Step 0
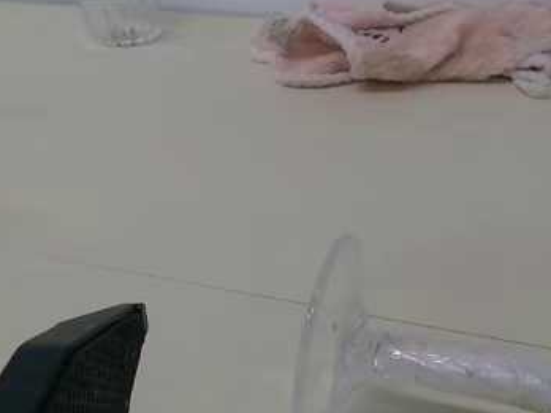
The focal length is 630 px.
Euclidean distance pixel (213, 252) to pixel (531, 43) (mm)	302
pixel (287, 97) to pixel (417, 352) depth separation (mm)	235
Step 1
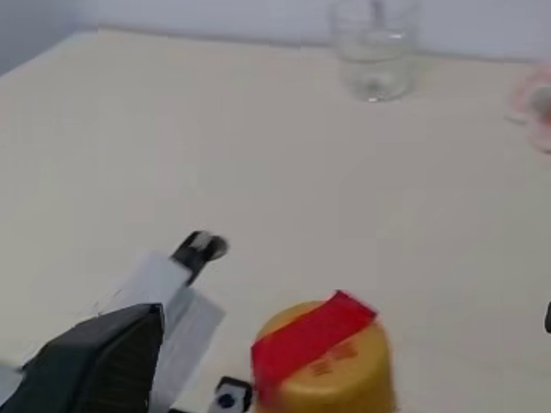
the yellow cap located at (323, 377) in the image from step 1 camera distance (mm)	118
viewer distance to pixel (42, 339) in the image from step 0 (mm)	79
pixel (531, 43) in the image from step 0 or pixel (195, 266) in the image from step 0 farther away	pixel (531, 43) in the image from step 0
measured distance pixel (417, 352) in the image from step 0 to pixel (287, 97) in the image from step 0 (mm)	271
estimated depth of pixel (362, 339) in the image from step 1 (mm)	125
